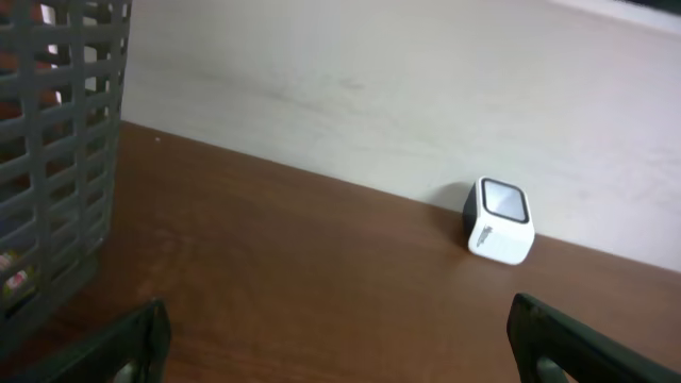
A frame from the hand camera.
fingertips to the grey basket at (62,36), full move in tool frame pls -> left: 5.8 in, up: 2.6 in and forward: 5.1 in
